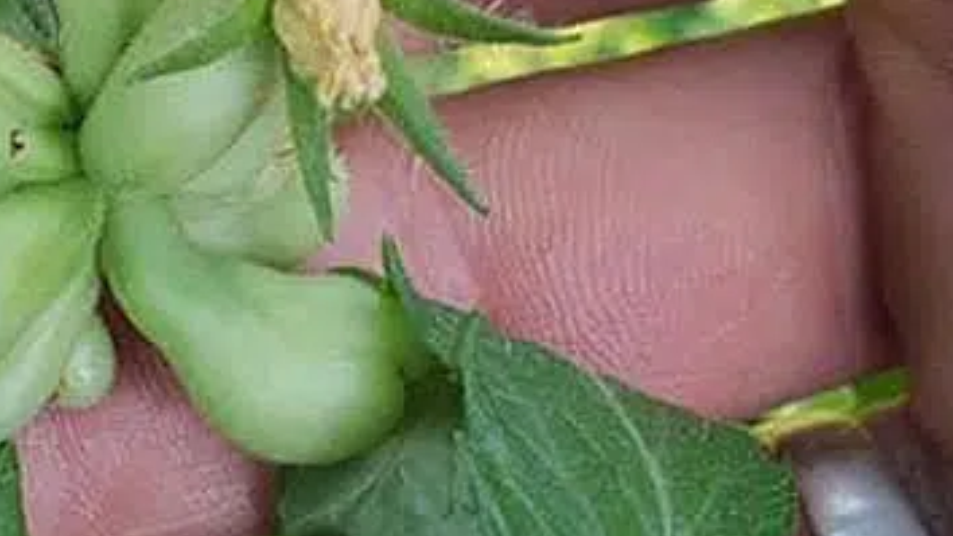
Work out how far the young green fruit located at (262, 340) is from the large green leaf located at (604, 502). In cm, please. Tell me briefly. About 3.2 centimeters apart.
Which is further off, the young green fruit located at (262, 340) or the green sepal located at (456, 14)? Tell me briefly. The young green fruit lies farther out.
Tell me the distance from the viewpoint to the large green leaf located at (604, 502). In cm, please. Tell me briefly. The large green leaf located at (604, 502) sits about 26.6 centimeters away.
